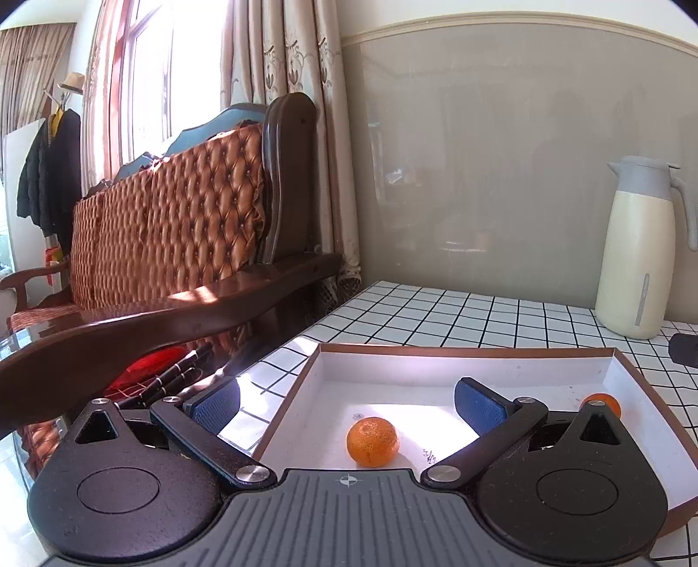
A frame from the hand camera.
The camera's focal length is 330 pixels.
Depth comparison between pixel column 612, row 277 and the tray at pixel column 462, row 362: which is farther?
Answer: Pixel column 612, row 277
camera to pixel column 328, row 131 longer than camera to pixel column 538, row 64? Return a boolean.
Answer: True
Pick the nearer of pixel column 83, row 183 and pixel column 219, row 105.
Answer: Pixel column 219, row 105
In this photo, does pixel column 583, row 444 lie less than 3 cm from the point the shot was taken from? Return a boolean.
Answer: False
